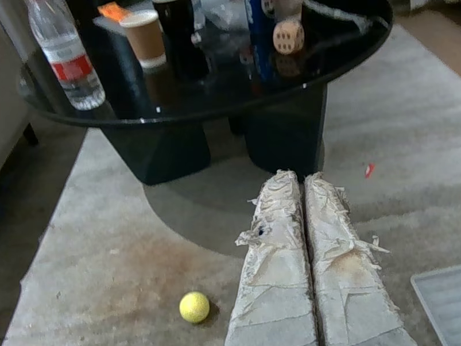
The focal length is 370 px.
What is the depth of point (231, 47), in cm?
84.3
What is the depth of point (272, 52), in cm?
79.1
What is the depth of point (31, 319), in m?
0.908
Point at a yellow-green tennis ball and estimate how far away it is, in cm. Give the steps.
Position in the image: (194, 302)
Opposite edges: (194, 291), (194, 323)
Size in the image = 323 - 291 = 32 px
Actual size ≈ 6.8 cm
Depth = focal length × actual size / size in the image = 370 × 6.8 / 32 = 78.6 cm
